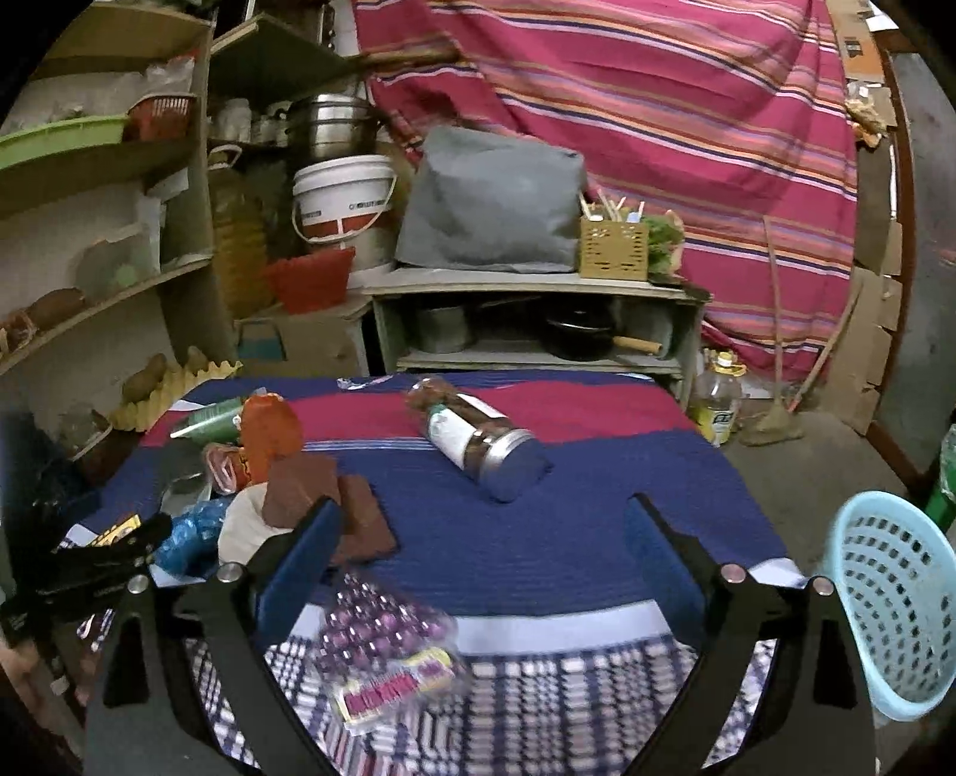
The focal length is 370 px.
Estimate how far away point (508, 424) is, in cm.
28.2
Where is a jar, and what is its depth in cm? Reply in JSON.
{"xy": [502, 456], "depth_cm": 25.7}
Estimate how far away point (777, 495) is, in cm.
81.1
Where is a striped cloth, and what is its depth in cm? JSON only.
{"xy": [685, 138], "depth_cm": 80.0}
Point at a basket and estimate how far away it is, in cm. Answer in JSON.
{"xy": [612, 249], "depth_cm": 70.5}
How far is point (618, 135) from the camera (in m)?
0.829
